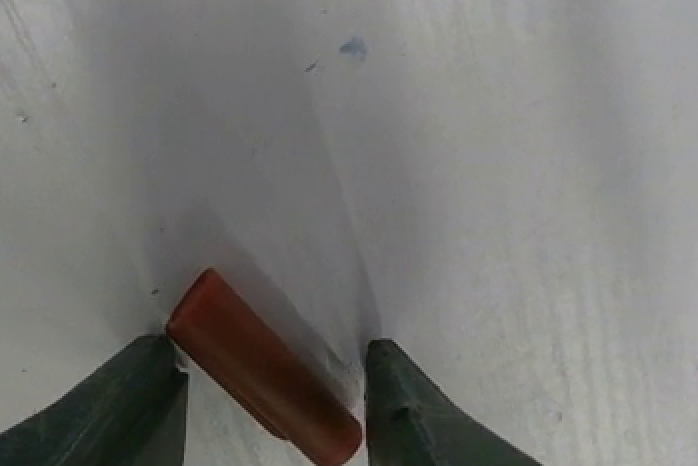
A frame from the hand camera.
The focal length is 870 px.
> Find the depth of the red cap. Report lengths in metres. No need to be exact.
0.15 meters
